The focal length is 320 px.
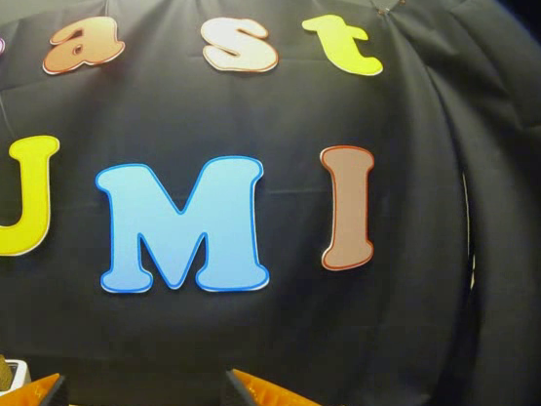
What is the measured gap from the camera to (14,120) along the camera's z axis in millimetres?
544

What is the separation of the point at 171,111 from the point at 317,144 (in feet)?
1.086

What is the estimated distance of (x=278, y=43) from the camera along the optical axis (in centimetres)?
75.8

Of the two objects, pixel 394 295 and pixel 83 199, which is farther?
pixel 394 295

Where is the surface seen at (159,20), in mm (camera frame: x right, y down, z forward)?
(-236, -591, 709)

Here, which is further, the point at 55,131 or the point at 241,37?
the point at 241,37

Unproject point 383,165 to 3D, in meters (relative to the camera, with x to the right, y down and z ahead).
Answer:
(0.286, -0.108, 0.737)

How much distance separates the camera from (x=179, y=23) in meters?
0.718

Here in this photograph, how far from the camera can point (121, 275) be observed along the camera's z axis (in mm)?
539

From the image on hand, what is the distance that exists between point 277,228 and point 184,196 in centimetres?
20.1

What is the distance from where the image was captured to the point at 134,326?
0.529 m

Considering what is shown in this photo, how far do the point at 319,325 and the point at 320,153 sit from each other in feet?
1.363

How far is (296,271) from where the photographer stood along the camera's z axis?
63.4 cm

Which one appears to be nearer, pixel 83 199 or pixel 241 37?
pixel 83 199

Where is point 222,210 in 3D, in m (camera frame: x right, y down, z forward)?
(-0.094, 0.017, 0.615)

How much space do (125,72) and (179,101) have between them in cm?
16.5

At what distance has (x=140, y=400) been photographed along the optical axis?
0.502 m

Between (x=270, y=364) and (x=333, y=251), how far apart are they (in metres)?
0.300

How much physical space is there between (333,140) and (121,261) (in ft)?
1.826

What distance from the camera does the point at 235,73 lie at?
2.302 feet

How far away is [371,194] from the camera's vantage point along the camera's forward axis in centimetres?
71.6
